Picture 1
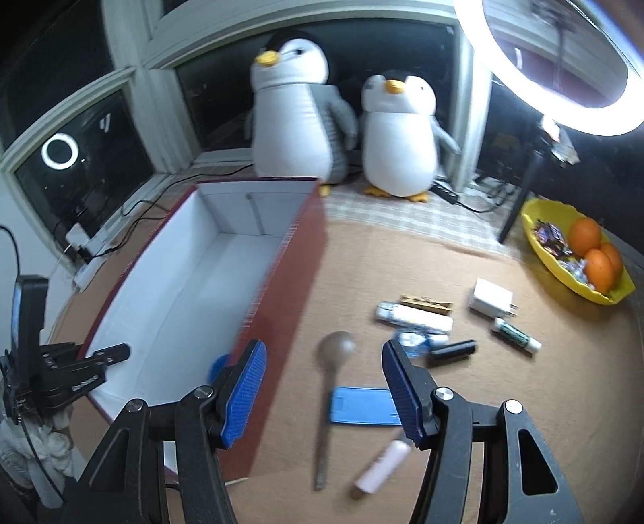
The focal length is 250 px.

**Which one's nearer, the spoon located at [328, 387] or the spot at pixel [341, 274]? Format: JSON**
{"value": "spoon located at [328, 387]"}

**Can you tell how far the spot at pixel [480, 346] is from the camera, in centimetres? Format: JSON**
{"value_cm": 23.1}

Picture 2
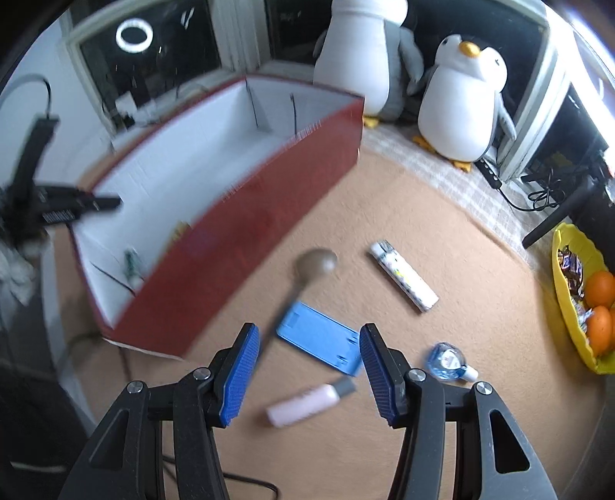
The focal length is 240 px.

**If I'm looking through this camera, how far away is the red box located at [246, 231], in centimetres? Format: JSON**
{"value_cm": 17.8}

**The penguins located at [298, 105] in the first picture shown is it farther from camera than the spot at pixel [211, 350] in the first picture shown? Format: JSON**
{"value": true}

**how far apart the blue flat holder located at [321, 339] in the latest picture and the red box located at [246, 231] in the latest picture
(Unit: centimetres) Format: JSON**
{"value_cm": 10.8}

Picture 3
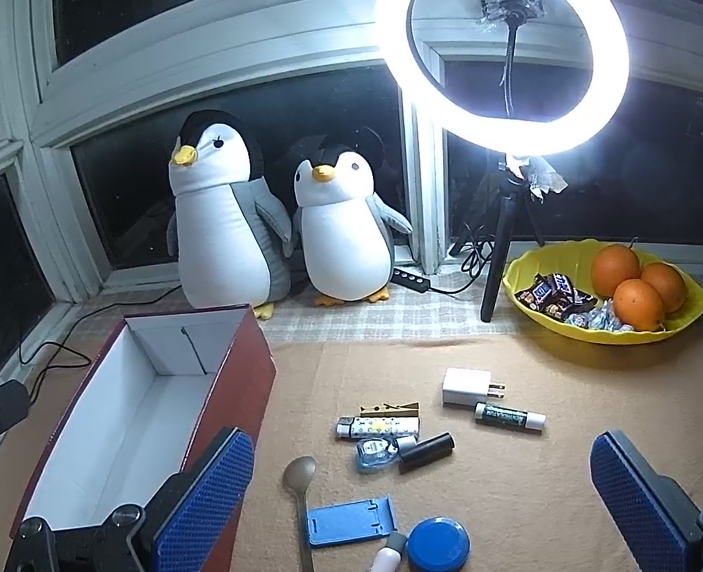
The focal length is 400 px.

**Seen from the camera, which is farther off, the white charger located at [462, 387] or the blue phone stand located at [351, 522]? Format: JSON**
{"value": "white charger"}

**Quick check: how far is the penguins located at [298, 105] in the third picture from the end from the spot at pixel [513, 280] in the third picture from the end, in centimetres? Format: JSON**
{"value_cm": 40.5}

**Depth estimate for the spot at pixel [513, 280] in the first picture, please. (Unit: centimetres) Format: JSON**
{"value_cm": 27.3}

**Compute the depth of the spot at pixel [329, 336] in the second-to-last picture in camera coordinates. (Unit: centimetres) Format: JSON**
{"value_cm": 19.6}

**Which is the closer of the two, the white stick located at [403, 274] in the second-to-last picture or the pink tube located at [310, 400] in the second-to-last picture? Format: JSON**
{"value": "pink tube"}

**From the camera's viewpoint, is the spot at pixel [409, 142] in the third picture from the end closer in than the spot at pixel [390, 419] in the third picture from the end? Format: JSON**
{"value": false}

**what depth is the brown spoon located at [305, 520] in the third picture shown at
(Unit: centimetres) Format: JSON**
{"value_cm": 31.1}

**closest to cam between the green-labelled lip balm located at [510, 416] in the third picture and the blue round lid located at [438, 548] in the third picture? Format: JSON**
{"value": "blue round lid"}

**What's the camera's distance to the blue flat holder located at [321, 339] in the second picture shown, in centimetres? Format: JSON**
{"value_cm": 19.5}

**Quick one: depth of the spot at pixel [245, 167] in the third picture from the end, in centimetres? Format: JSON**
{"value_cm": 52.9}

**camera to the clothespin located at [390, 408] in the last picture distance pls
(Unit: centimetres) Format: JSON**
{"value_cm": 39.6}

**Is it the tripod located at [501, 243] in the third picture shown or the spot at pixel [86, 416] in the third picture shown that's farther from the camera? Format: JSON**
{"value": "tripod located at [501, 243] in the third picture shown"}

